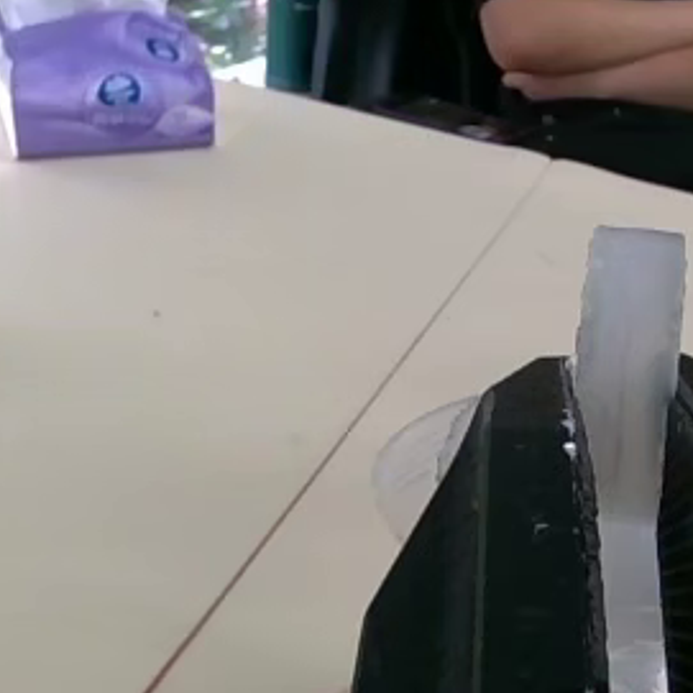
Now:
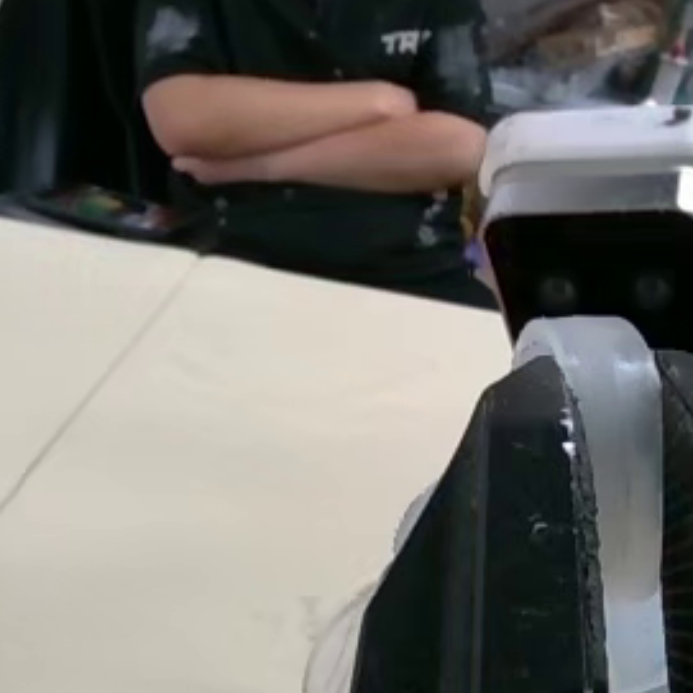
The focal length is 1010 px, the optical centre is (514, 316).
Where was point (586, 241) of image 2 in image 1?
moved
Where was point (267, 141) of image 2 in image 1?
[598, 58]
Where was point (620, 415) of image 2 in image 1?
moved
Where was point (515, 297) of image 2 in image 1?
moved
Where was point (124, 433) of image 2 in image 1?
[498, 316]
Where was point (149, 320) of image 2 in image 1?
[511, 215]
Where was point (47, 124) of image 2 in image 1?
[386, 40]
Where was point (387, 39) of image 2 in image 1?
out of view
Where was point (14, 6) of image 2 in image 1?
out of view
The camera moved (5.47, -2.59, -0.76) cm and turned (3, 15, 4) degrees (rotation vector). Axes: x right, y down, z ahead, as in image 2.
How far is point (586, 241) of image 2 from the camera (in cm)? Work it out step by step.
Match in image 1: it moved, so can't triangulate
Estimated depth ≈ 18.4 cm
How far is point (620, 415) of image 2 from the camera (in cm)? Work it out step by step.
Match in image 1: it moved, so can't triangulate
Estimated depth ≈ 9.5 cm
